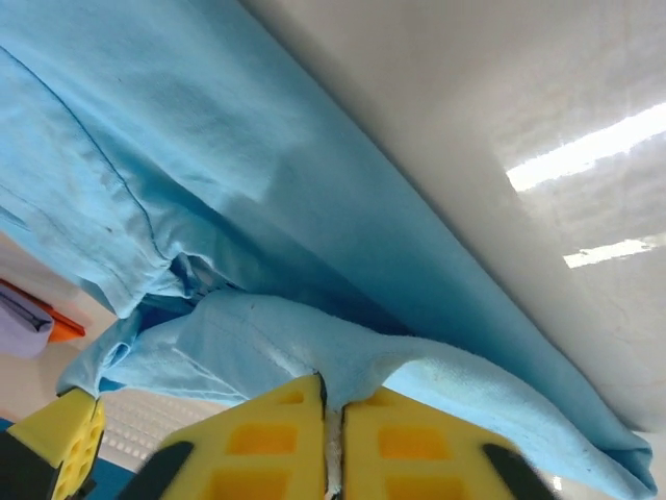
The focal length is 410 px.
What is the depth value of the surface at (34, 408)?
25.8in
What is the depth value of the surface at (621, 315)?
4.3in
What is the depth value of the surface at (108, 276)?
6.9in
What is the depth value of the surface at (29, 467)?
8.9in
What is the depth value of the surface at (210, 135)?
4.1in
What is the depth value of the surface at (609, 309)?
4.3in
